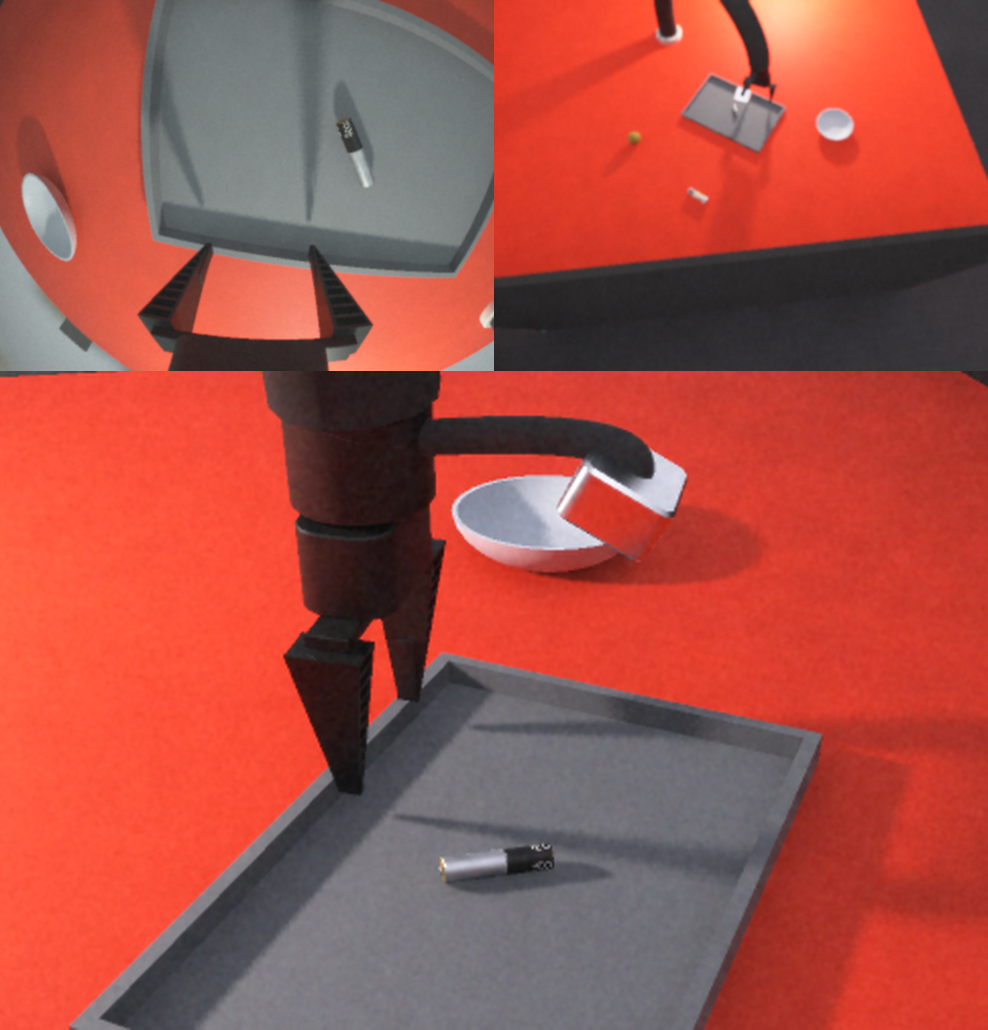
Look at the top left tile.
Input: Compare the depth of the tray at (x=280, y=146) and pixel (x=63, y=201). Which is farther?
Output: pixel (x=63, y=201)
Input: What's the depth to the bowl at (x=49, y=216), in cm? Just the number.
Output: 21.2
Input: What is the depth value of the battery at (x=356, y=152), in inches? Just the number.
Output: 4.6
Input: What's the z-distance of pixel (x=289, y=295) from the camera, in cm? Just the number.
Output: 18.6
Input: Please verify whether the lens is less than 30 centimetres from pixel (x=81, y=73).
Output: Yes.
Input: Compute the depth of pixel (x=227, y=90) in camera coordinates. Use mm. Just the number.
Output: 128
